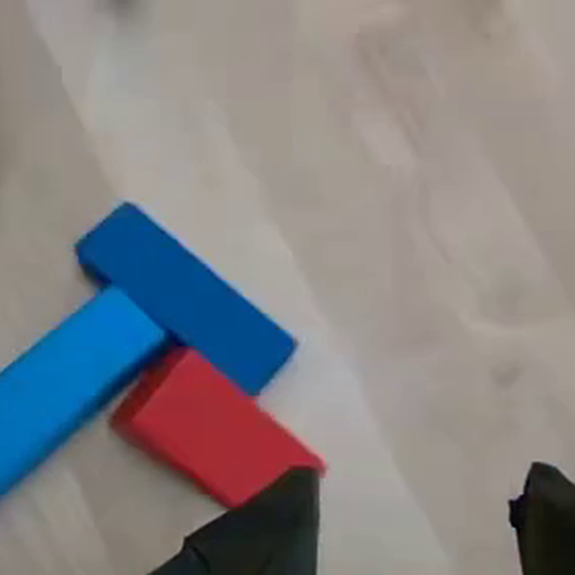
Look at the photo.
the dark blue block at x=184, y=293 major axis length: 7.2cm
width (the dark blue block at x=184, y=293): 2.4cm
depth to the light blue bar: 18.8cm
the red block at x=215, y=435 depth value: 19.6cm
